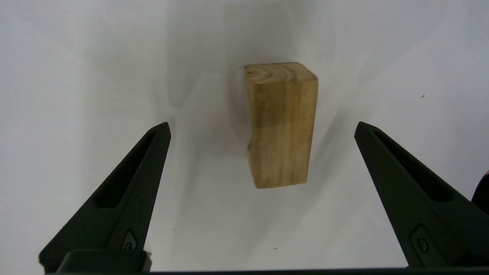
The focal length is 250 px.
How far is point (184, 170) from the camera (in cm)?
16.1
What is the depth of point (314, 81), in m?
0.106
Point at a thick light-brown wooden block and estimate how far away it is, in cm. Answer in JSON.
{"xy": [280, 82], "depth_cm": 10.4}
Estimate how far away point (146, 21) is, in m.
0.113
